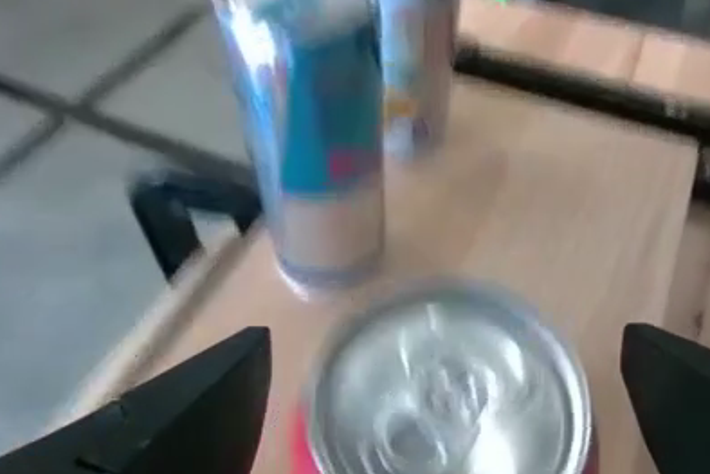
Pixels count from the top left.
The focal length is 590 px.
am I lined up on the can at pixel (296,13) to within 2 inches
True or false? False.
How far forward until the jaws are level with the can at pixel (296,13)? 3.1 inches.
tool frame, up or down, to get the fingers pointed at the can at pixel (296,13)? Up.
